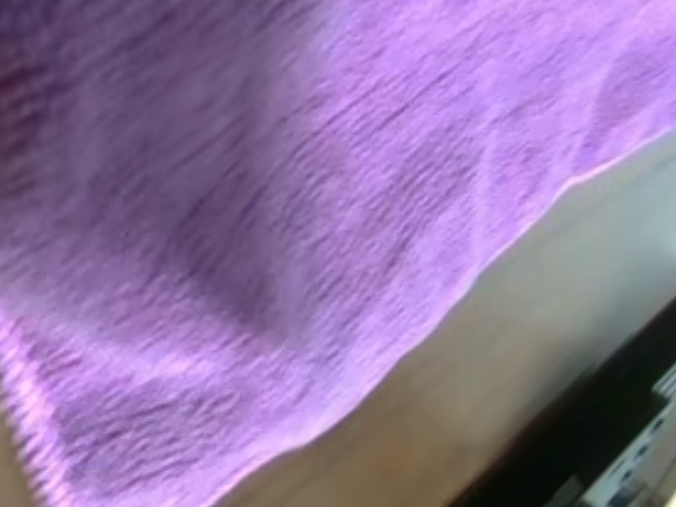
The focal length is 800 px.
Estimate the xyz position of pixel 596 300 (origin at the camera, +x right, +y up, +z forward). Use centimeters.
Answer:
(8.9, -1.7, 30.5)

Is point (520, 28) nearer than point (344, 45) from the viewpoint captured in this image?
No

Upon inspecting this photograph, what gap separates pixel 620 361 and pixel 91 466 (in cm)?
32.3

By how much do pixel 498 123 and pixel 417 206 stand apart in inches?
0.93

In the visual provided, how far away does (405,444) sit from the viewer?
22.6 cm

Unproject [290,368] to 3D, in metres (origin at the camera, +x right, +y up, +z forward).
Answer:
(-0.008, -0.019, 0.135)

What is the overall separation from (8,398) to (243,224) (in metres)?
0.039

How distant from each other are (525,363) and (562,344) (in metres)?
0.031

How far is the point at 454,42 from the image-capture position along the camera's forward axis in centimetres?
13.1

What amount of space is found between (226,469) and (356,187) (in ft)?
0.176

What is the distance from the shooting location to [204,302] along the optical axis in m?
0.108

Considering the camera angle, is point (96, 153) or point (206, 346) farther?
point (206, 346)

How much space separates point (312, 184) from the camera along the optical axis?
118 mm

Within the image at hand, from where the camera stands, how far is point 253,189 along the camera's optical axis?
0.352 ft

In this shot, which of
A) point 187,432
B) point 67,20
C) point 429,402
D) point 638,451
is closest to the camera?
point 67,20

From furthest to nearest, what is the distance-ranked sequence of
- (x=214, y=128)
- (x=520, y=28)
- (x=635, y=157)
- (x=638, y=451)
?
(x=638, y=451)
(x=635, y=157)
(x=520, y=28)
(x=214, y=128)

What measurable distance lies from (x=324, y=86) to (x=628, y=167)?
16.0 cm

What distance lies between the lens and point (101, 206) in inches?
3.43

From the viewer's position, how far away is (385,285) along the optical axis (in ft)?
0.493

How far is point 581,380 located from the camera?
1.180 feet

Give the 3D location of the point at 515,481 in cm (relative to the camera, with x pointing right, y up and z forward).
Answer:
(6.9, -9.1, 32.9)

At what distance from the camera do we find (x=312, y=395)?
147mm
